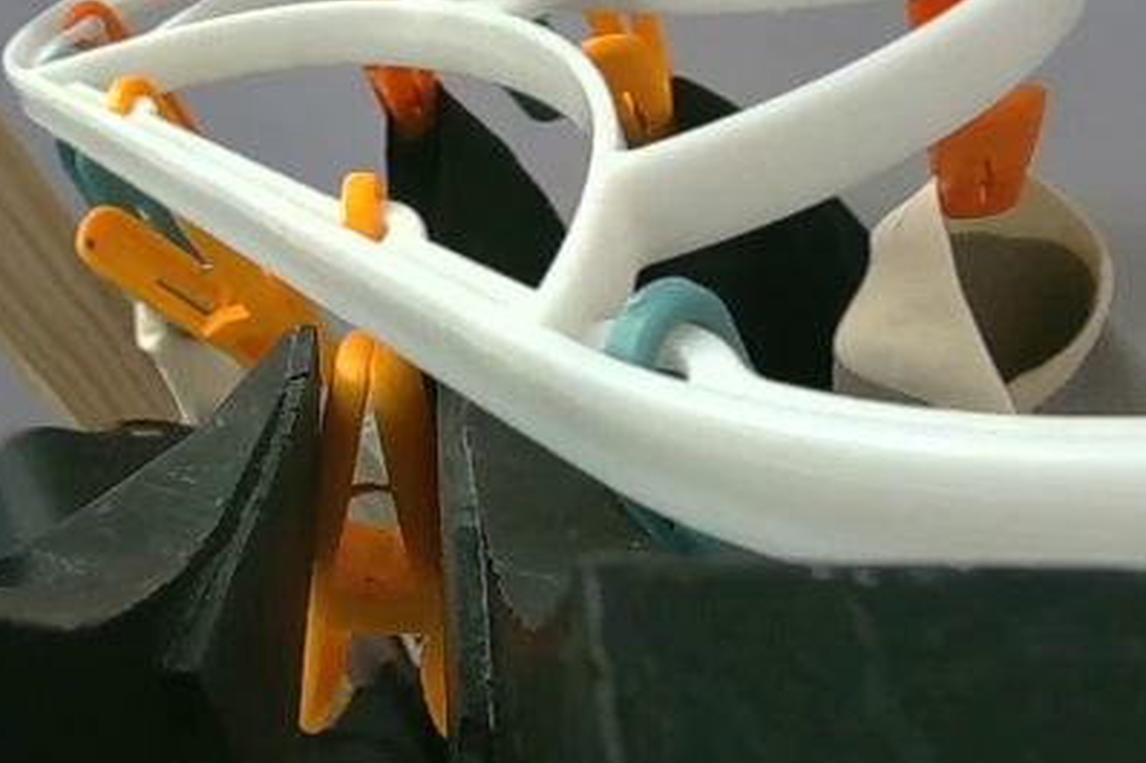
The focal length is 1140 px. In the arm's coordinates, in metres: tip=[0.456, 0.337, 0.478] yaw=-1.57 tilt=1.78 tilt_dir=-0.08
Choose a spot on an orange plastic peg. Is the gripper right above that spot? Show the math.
Orange plastic peg: at (352, 606)
Where the gripper would land: (379, 365)
Error right in the picture ≈ -0.008 m
Error up in the picture ≈ -0.027 m
Picture right, in the arm's axes = (cos(yaw), sin(yaw)) = (cos(-1.57), sin(-1.57)) = (0.001, -1.000)
Picture up, in the arm's axes = (-sin(yaw), cos(yaw)) = (1.000, 0.001)
Move = error right * picture right + error up * picture up = -0.008 * (0.001, -1.000) + (-0.027) * (1.000, 0.001) = (-0.027, 0.008) m
Target = tip + move = (0.456, 0.337) + (-0.027, 0.008) = (0.429, 0.345) m
Distance to move = sqrt((-0.027)^2 + 0.008^2) = 0.028 m
Lined up (within 0.02 m)? 0.028 >= 0.02, so no
